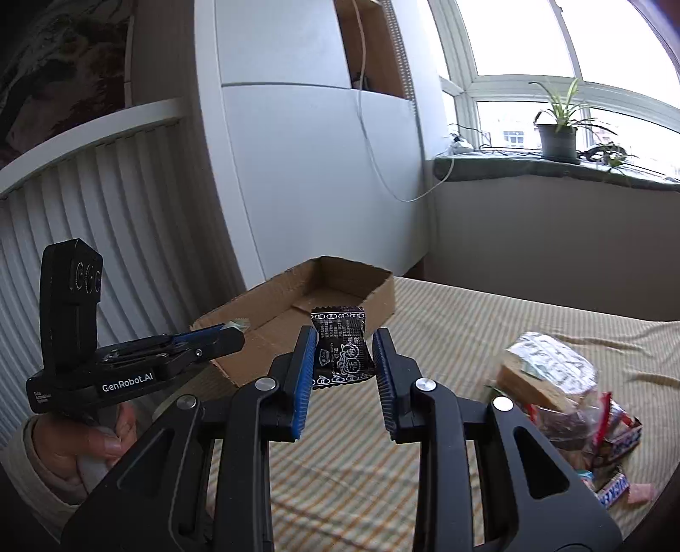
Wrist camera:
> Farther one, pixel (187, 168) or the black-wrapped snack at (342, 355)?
Pixel (187, 168).
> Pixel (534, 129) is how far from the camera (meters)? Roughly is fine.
0.95 m.
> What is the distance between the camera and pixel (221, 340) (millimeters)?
165 mm.
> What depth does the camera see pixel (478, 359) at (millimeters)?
258 mm.
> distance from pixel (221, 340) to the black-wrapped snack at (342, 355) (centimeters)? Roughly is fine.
10 cm.
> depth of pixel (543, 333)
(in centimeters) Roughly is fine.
26 cm.
